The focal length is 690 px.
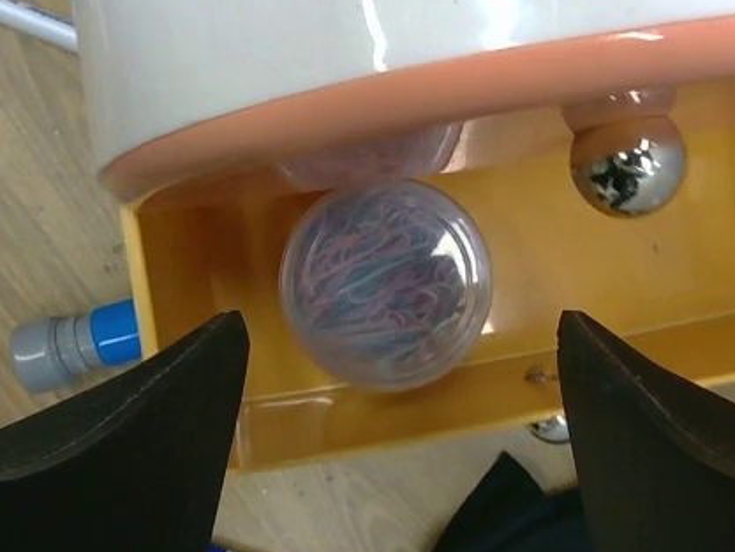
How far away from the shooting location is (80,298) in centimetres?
33.9

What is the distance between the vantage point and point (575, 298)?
9.98 inches

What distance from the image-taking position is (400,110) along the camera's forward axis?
0.325ft

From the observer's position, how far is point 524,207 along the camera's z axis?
251 millimetres

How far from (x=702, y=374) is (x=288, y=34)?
15.0 centimetres

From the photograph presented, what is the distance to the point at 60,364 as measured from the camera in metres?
0.31

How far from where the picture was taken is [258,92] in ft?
0.34

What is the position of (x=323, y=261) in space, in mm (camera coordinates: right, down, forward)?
(-12, -4, 192)

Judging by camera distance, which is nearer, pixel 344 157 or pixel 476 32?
pixel 476 32

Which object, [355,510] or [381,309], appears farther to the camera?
[355,510]

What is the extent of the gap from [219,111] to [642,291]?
19.6cm

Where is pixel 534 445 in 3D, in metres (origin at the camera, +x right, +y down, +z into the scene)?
(0.086, 0.086, 0.352)

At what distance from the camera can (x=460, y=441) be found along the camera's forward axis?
13.84 inches

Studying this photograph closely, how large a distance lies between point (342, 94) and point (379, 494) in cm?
28.5

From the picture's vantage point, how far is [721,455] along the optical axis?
0.232ft

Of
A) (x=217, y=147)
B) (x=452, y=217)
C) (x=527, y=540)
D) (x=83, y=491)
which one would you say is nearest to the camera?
(x=83, y=491)

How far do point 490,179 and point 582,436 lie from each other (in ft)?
0.46

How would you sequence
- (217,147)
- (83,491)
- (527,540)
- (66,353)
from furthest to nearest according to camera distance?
1. (527,540)
2. (66,353)
3. (217,147)
4. (83,491)

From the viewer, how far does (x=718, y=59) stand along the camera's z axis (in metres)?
0.09

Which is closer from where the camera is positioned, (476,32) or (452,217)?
(476,32)

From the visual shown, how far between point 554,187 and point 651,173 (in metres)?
0.13

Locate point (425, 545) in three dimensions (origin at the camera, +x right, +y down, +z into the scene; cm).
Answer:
(3.0, 13.5, 35.3)
